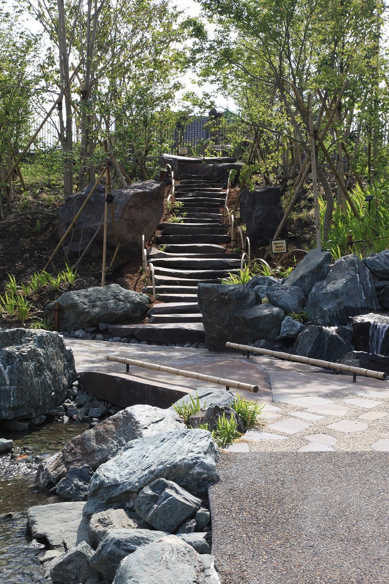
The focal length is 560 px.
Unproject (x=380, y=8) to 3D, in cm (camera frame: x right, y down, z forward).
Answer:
(320, -487, 969)

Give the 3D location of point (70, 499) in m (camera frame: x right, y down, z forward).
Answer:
(-0.95, 1.58, 4.30)

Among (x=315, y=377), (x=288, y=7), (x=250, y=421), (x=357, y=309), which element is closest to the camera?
(x=250, y=421)

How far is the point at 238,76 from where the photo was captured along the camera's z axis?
1062 cm

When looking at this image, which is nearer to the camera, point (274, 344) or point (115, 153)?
point (274, 344)

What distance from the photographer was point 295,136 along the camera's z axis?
13875mm

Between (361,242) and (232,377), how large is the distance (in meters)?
4.29

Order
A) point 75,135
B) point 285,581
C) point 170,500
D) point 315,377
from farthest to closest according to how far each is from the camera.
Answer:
point 75,135 → point 315,377 → point 170,500 → point 285,581

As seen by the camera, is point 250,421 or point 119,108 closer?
point 250,421

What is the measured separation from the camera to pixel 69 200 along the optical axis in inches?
516

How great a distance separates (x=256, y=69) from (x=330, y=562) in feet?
32.0

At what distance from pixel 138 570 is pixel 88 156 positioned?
13.2 metres

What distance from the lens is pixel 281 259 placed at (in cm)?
1109

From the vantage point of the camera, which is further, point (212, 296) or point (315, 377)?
point (212, 296)

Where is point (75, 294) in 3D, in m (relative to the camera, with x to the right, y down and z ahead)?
(-2.10, 0.04, 9.92)

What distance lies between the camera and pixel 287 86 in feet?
37.4

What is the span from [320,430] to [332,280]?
4.11 m

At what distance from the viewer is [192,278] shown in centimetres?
1172

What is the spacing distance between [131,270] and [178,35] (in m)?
6.53

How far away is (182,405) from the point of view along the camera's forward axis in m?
4.78

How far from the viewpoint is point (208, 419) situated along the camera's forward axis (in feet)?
14.0

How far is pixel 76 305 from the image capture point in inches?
383

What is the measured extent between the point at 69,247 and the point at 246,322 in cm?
616
